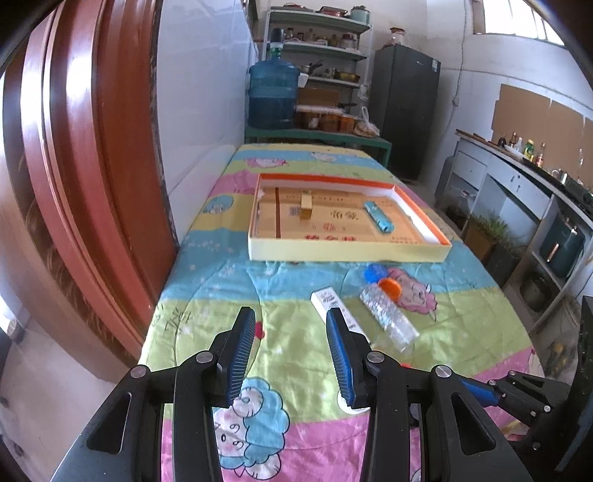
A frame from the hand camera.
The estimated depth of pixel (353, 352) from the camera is 8cm.
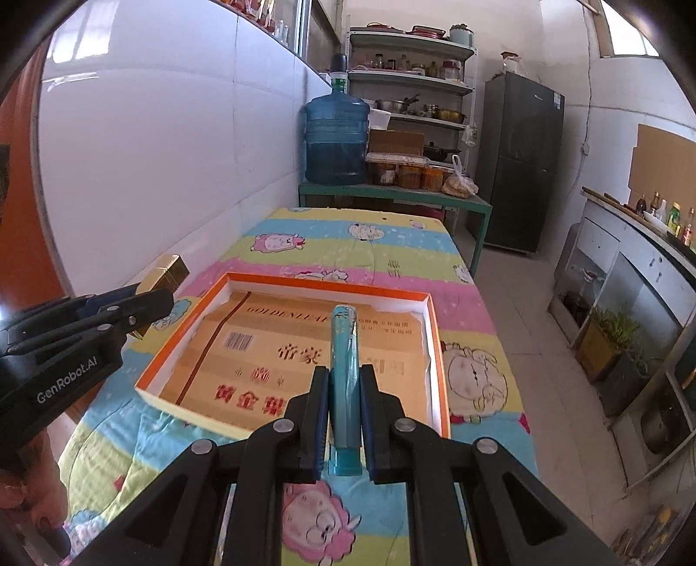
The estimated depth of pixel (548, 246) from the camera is 176cm.
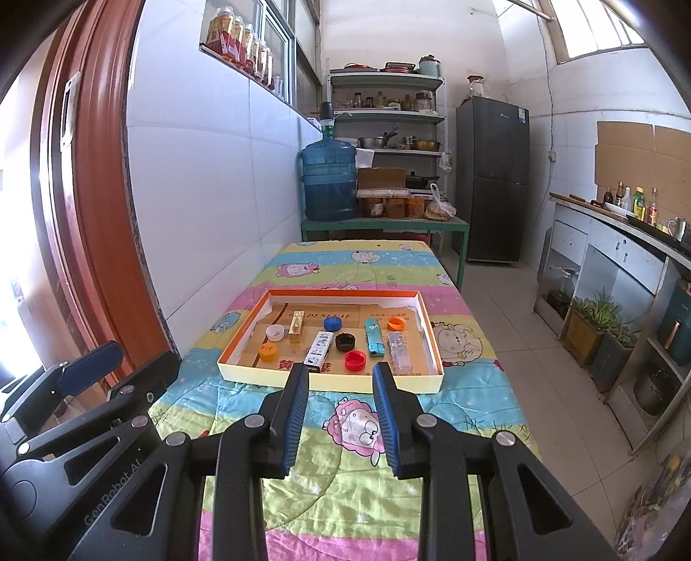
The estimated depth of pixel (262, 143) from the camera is 68cm.
